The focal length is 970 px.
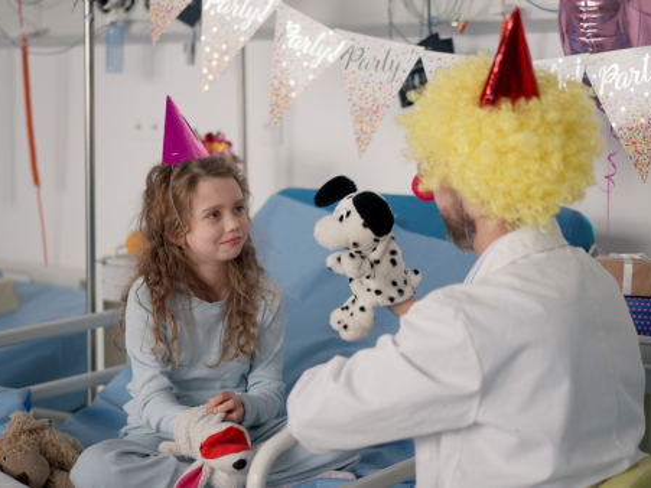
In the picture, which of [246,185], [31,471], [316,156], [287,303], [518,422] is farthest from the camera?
[316,156]

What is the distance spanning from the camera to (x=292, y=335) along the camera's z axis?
2297 mm

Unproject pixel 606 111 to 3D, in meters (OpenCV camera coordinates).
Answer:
(0.59, -0.28, 2.02)

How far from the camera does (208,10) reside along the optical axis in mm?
2335

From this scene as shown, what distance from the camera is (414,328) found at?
114 centimetres

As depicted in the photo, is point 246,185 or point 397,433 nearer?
point 397,433

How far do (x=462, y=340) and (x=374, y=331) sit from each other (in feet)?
3.74

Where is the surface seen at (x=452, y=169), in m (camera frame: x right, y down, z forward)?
(0.17, -0.10, 1.25)

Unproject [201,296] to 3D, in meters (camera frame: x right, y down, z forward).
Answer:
(-0.25, 0.11, 1.93)

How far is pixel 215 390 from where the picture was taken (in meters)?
1.90

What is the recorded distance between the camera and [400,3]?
262cm

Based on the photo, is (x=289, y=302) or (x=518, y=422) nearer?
(x=518, y=422)

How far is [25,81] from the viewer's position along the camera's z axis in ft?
11.7

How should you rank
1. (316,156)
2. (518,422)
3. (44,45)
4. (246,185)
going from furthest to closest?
(44,45) > (316,156) > (246,185) > (518,422)

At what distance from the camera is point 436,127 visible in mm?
1280

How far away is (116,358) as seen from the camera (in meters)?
3.28

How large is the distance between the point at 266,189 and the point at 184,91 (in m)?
0.46

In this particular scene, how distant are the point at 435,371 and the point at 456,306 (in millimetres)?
80

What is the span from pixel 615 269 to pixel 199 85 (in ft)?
5.42

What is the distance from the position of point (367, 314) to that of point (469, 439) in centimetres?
29

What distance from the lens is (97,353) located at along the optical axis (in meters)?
3.24

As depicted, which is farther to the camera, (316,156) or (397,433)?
(316,156)

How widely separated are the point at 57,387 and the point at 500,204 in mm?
1387
